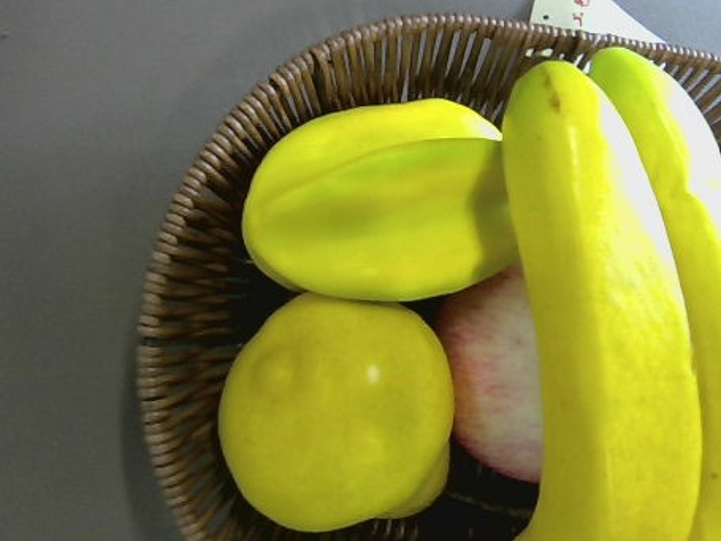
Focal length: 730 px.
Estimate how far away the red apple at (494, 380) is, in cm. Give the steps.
Physical size ≈ 6.3 cm
Edges: (477, 285), (511, 476)
Apparent size = √((511 − 477)² + (476 − 285)²) = 194 px
Depth = focal length × physical size / apparent size = 730 × 6.3 / 194 = 23.7 cm
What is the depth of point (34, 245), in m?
0.261
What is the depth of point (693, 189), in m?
0.205
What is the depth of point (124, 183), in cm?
27.0
